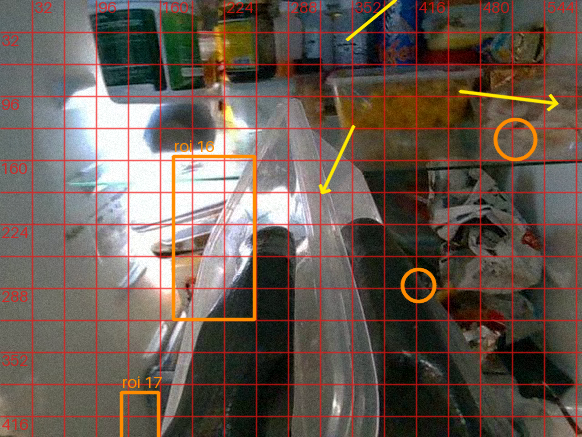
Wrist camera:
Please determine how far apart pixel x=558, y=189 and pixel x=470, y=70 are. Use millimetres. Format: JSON {"estimate_mm": 157}
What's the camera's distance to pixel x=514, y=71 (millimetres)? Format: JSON {"estimate_mm": 395}
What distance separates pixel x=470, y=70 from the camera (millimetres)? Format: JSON {"estimate_mm": 394}
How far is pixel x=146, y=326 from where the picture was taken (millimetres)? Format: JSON {"estimate_mm": 450}
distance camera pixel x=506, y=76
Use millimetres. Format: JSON {"estimate_mm": 397}
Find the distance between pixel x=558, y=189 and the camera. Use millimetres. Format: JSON {"estimate_mm": 379}
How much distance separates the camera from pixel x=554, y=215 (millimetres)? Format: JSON {"estimate_mm": 383}
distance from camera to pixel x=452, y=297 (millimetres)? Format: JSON {"estimate_mm": 411}
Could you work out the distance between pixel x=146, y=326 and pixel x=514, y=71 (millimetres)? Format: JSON {"estimate_mm": 520}
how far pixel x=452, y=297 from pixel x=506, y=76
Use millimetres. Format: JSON {"estimate_mm": 250}
